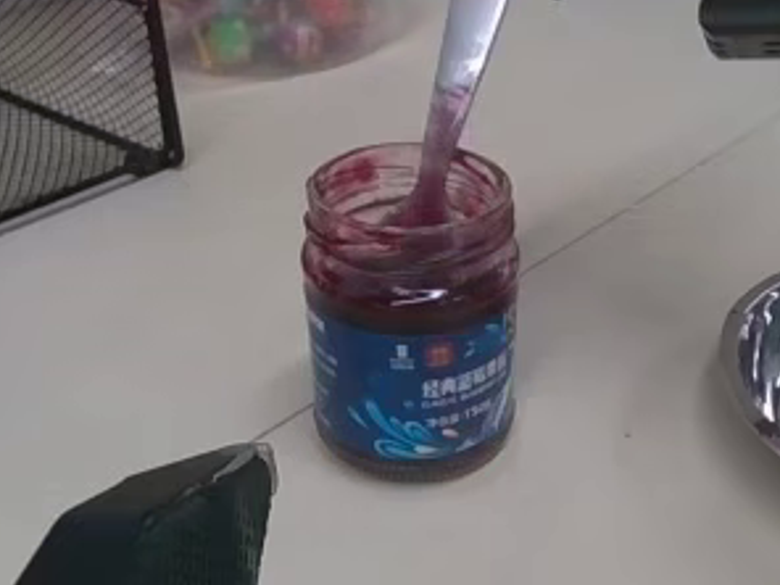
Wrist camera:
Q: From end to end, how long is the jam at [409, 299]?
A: 9.0 centimeters.
